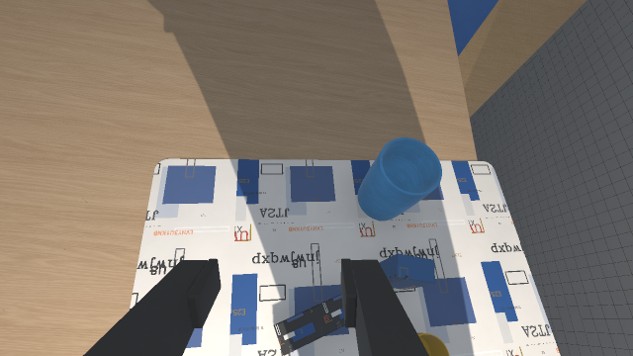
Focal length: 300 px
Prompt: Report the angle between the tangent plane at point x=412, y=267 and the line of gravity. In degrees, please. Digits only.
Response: 90

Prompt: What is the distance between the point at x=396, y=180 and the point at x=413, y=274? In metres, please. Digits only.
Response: 0.151

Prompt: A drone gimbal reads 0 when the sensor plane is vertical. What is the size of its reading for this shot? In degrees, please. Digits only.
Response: 64

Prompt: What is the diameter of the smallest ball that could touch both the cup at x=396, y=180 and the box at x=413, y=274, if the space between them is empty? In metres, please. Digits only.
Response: 0.057

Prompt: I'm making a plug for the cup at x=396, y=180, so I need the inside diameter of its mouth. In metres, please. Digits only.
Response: 0.066

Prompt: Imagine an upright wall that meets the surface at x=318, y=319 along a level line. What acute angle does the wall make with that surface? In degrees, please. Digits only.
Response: 90

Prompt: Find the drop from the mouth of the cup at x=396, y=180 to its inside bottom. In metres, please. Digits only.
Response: 0.100

